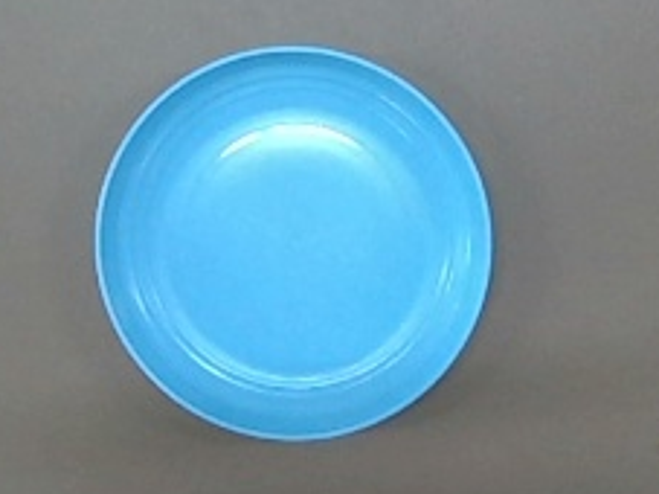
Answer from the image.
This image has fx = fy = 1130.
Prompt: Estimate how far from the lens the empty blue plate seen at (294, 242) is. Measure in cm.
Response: 58 cm

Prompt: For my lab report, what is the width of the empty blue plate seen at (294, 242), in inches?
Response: 8 in

